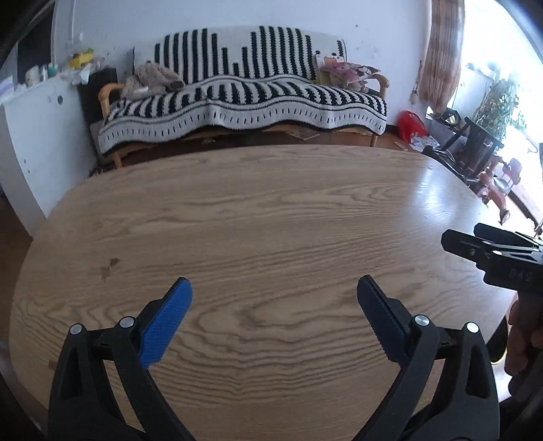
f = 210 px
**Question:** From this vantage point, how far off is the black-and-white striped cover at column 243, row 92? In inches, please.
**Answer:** Roughly 34.2 in.

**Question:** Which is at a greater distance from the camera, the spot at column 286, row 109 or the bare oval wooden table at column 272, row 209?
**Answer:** The spot at column 286, row 109.

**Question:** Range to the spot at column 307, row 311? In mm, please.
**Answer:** Roughly 202 mm.

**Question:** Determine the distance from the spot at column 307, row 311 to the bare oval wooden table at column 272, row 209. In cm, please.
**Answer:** Roughly 16.0 cm.

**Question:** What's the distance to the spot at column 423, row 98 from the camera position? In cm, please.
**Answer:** Roughly 165.9 cm.

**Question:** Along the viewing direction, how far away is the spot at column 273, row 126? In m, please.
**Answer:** Roughly 0.968 m.

